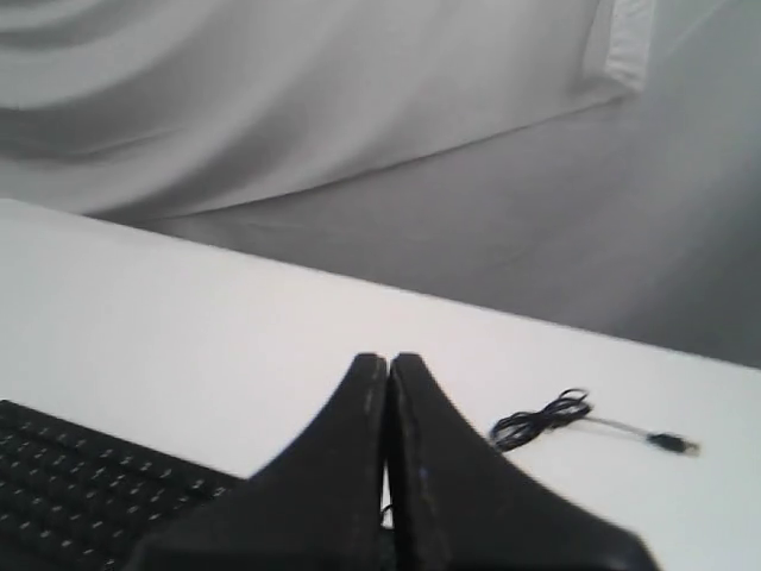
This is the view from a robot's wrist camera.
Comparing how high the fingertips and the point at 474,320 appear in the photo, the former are lower.
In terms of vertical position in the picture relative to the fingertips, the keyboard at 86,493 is further down.
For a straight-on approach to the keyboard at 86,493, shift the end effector 8.4 inches to the left and 9.3 inches down.
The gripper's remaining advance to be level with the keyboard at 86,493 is 9.8 inches.
